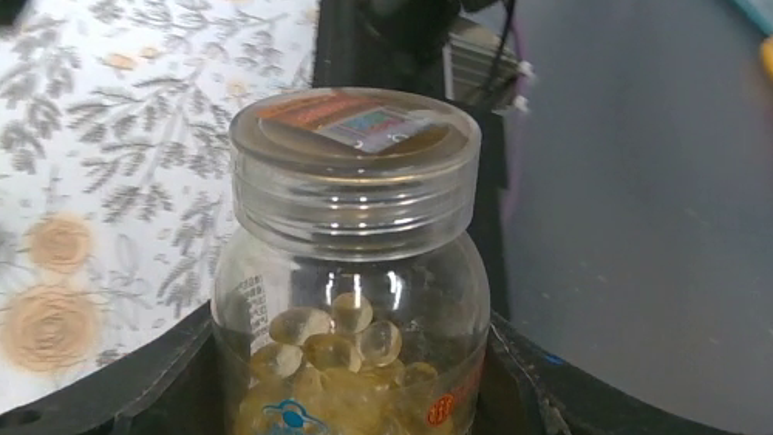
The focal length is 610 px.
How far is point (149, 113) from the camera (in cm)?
33.9
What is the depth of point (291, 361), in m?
0.096
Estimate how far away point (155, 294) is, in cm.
29.3
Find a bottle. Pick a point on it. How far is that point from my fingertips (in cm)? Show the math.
Where the fingertips would meet: pixel (350, 308), depth ~ 14.9 cm
Bottle: pixel (353, 310), depth ~ 9.3 cm
Ahead = object depth - fingertip depth = 9.3 - 14.9 = -5.6 cm
Right of the fingertips ~ 0.1 cm
Down from the fingertips ~ -0.6 cm
Distance = sqrt(ahead**2 + right**2 + down**2) = sqrt((-5.6)**2 + 0.1**2 + (-0.6)**2) = 5.6 cm
